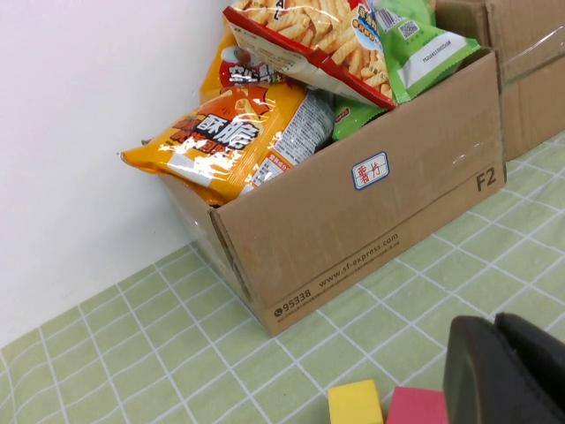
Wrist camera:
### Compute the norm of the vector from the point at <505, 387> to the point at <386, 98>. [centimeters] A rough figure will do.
40 centimeters.

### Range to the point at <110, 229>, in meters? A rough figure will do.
0.63 meters.

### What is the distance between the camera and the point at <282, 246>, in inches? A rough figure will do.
18 inches.

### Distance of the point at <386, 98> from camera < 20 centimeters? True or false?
False.

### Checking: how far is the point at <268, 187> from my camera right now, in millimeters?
428 millimeters.

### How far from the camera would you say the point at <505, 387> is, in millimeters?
81 millimeters.

